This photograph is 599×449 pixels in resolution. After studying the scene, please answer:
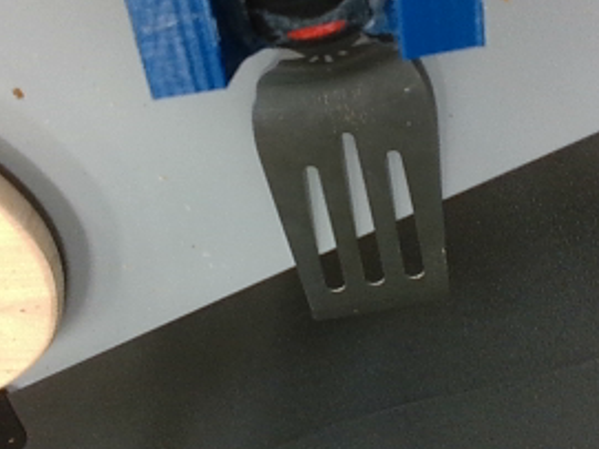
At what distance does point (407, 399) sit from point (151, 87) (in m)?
0.26

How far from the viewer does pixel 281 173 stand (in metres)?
0.17

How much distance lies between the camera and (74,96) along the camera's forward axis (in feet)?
0.51

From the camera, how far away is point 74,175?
0.559 ft

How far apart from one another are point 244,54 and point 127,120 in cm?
8.0

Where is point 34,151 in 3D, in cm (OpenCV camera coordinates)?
(-6.4, -1.8, 16.6)

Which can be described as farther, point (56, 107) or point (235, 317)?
point (235, 317)

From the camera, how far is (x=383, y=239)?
183mm

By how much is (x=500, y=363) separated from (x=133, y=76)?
232 millimetres

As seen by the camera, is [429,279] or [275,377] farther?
[275,377]

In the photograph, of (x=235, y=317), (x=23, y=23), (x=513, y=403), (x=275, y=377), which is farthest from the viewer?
(x=235, y=317)

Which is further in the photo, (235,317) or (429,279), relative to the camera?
(235,317)

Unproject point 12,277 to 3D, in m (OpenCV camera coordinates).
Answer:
(-0.072, 0.013, 0.172)

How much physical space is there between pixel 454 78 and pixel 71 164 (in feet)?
0.31

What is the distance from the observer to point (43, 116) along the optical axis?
159mm

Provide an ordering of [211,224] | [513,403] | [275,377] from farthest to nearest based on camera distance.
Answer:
[275,377] → [513,403] → [211,224]

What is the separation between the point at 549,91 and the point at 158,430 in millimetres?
323

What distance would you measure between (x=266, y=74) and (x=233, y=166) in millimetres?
28

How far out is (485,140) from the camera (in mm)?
163

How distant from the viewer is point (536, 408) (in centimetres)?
29.3

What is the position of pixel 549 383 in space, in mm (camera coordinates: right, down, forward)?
(109, 69, 298)

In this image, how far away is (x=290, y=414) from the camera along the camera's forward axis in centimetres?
35.6

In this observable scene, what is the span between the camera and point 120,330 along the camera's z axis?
0.688 ft
